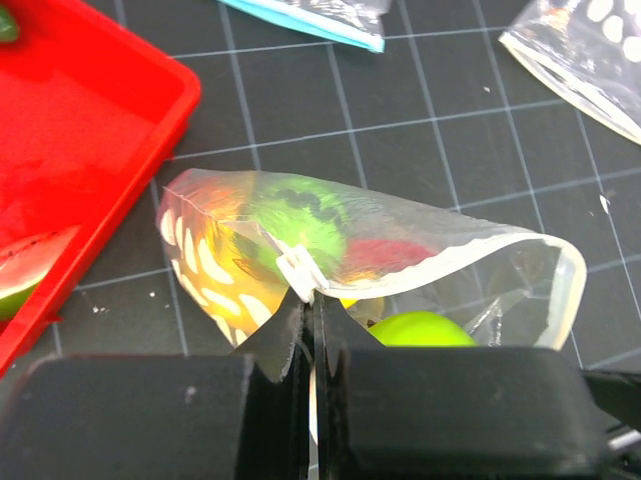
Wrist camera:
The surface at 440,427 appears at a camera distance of 3.1 centimetres.
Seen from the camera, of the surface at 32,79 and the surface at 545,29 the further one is the surface at 545,29.
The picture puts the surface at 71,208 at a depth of 36.1 centimetres.
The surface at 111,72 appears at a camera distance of 37.0 centimetres.
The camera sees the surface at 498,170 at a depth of 46.8 centimetres.
